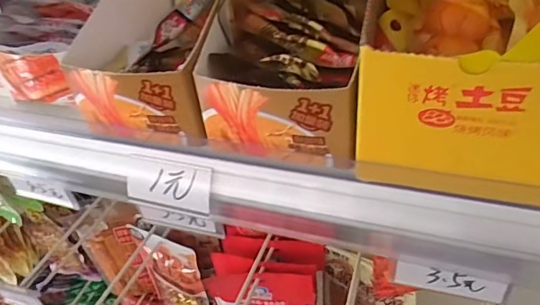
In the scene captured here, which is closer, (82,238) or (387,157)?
(387,157)

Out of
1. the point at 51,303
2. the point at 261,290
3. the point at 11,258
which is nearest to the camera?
the point at 261,290

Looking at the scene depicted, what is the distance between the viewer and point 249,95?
0.271 m

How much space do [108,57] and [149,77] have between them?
0.088 m

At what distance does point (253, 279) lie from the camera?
696 millimetres

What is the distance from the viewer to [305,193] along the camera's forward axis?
298mm

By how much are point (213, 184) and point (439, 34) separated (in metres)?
0.177

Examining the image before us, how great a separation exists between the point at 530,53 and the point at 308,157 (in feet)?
0.452

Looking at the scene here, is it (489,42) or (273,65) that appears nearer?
(489,42)

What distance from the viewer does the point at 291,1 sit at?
33.4cm

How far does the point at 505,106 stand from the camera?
8.40 inches

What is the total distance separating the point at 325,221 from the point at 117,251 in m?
0.723

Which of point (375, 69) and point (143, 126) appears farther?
point (143, 126)

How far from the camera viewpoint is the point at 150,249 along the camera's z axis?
813mm

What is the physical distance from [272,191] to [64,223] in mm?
732

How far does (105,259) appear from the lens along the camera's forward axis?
924 mm

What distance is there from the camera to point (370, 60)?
22.5 centimetres

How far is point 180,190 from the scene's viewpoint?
332 millimetres

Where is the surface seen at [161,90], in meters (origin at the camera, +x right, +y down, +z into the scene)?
(-0.072, -0.041, 0.295)

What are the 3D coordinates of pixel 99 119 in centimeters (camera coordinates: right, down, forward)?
(-12.9, -2.5, 33.8)

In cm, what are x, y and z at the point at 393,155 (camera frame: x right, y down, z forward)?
(7.3, 0.2, 26.4)

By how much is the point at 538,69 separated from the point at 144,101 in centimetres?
23.0

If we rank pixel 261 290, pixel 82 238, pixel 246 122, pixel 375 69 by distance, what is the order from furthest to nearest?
pixel 82 238 > pixel 261 290 > pixel 246 122 > pixel 375 69
